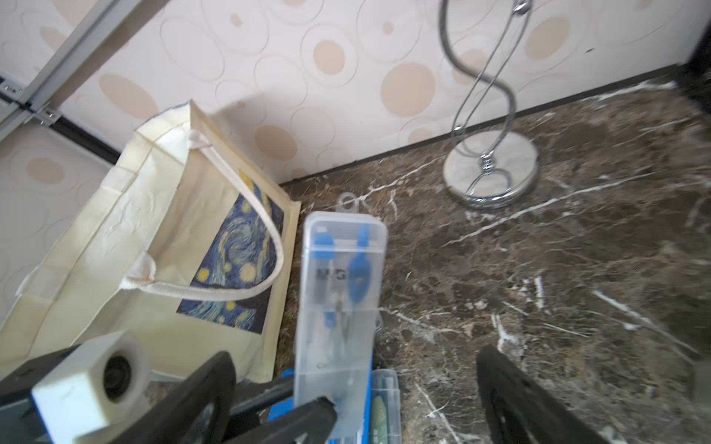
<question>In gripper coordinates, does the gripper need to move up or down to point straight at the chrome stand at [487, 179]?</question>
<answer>Down</answer>
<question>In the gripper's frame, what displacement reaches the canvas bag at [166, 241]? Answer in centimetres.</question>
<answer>Left: 21.2 cm; down: 5.6 cm; forward: 17.6 cm</answer>
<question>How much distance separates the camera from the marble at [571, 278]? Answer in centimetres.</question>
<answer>~30.9 cm</answer>
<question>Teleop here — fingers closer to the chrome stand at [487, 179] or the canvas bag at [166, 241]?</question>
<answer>The canvas bag</answer>
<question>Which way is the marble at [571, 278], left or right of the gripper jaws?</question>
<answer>Right</answer>
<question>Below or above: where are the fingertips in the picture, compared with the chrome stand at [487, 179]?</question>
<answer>Below</answer>
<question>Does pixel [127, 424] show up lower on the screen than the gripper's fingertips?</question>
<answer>Yes</answer>
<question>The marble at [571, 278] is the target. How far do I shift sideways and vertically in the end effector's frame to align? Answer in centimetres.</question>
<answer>Right: 26.8 cm; down: 11.0 cm</answer>
